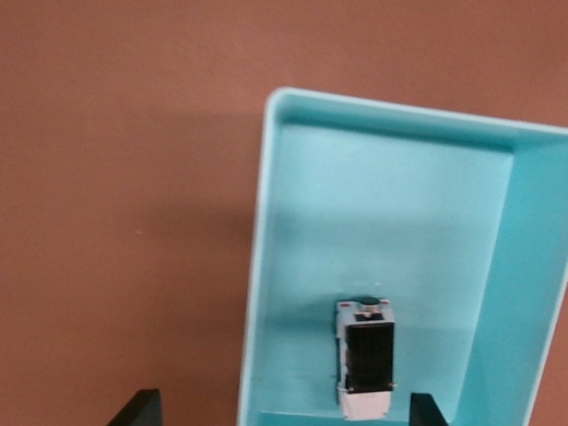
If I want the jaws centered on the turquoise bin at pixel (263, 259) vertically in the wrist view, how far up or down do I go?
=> Up 32mm.
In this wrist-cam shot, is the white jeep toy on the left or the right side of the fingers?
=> Right.
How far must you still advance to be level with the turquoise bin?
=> 176mm.
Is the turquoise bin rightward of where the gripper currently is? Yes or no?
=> No.
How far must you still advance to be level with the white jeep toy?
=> 209mm.
